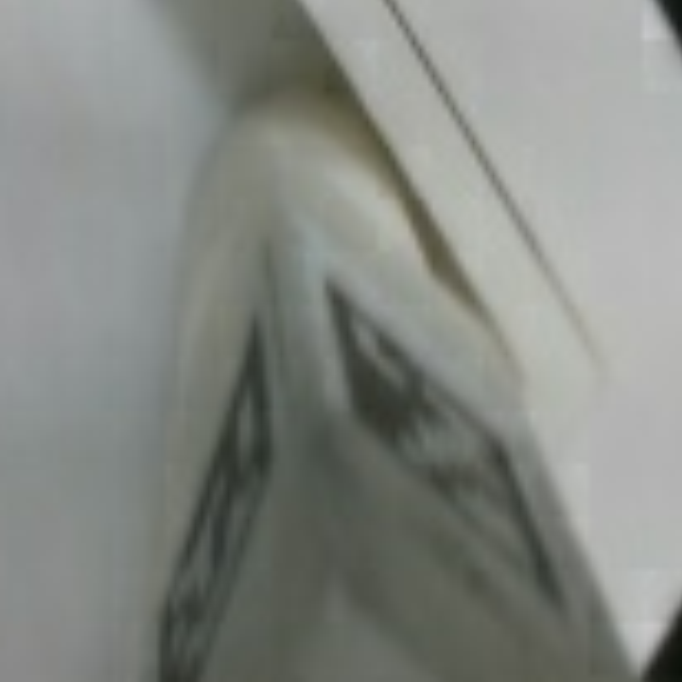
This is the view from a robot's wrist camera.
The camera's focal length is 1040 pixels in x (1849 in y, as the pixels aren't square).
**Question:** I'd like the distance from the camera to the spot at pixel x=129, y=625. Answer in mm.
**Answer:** 160 mm.

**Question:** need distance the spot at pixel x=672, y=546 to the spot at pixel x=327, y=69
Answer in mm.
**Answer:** 58 mm.

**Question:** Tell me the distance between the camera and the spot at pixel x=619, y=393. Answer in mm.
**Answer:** 135 mm.

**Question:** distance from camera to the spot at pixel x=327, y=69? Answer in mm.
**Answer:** 148 mm.

